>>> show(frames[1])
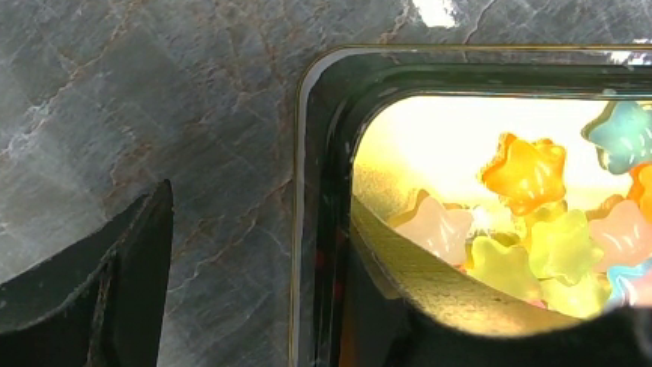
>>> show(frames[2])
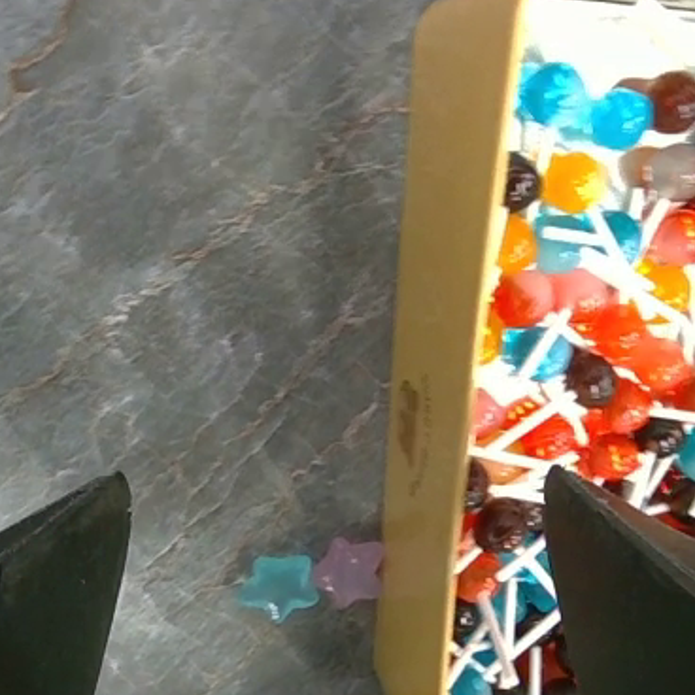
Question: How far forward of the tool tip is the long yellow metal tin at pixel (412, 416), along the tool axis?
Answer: about 2.6 cm

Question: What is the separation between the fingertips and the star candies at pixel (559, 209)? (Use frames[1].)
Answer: about 8.5 cm

